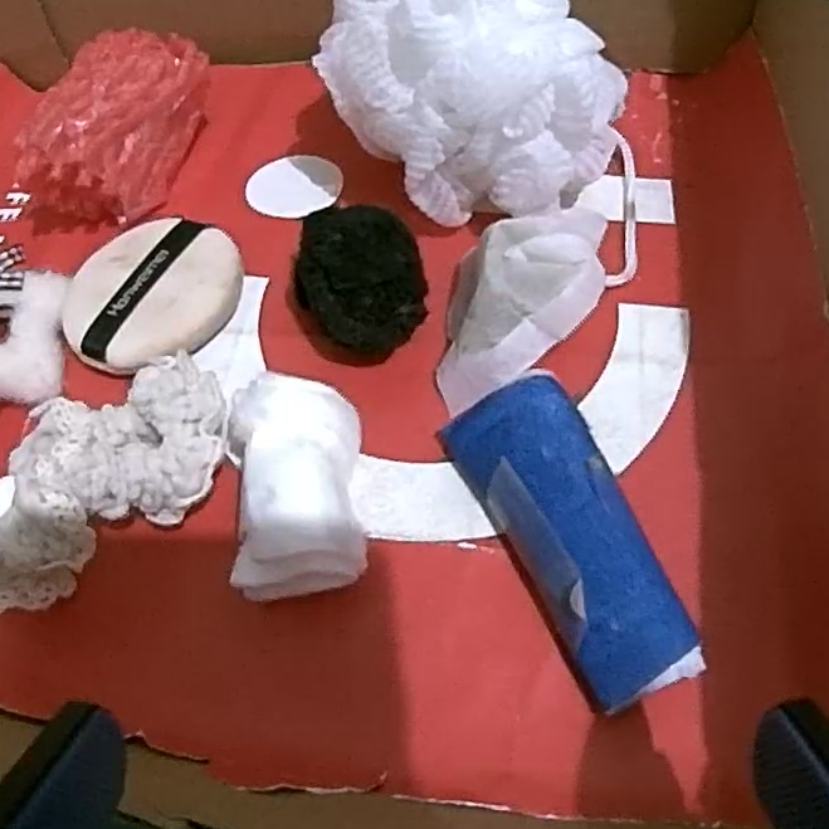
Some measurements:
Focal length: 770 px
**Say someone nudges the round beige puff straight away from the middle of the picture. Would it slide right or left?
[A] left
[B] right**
A

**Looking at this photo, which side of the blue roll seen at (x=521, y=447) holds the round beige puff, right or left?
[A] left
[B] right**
A

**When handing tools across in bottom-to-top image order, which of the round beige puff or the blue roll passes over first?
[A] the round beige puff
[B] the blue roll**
B

